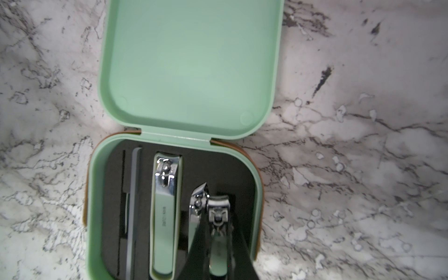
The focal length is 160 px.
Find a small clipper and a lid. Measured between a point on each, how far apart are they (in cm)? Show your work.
Small clipper: at (168, 162), depth ≈ 9.7 cm
Lid: at (189, 71), depth ≈ 10.1 cm
Offset in the image plane ≈ 5.5 cm
Depth offset = 10.1 - 9.7 = 0.4 cm
Total distance = √(offset in the image plane² + depth offset²) = √(5.5² + 0.4²) = 5.5 cm
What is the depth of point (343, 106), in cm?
10.0
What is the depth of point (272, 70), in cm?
10.0
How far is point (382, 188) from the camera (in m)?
0.101
